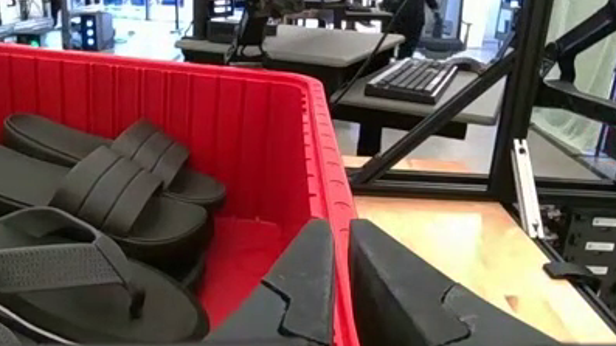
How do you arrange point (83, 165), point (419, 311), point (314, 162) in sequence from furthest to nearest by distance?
point (83, 165)
point (314, 162)
point (419, 311)

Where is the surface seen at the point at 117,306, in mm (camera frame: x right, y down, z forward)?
(-136, 95, 359)

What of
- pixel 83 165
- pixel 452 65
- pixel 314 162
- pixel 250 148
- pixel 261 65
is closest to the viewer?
pixel 314 162

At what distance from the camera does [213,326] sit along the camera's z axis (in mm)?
469

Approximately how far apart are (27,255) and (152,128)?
0.28 metres

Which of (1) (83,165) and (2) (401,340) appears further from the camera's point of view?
(1) (83,165)

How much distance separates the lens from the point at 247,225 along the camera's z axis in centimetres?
65.1

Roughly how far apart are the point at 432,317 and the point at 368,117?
1.05 meters

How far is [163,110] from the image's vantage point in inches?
24.22

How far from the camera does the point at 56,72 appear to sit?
0.60 meters

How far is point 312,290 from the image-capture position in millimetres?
72

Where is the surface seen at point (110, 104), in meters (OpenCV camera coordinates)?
(-0.244, -0.085, 0.611)

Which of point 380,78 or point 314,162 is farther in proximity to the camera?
point 380,78

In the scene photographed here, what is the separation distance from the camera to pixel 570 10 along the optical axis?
3.67m

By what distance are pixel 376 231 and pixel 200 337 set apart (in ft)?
1.01

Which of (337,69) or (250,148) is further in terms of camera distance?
(337,69)

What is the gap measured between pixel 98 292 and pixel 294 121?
28.1 cm

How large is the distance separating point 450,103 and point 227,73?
0.34m

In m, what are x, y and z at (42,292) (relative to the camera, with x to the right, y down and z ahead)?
(-0.182, 0.082, 0.342)

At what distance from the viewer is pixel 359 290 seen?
0.10m

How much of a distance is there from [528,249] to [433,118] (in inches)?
8.74

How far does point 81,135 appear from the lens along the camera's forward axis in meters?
0.57

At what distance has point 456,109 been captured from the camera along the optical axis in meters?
0.74
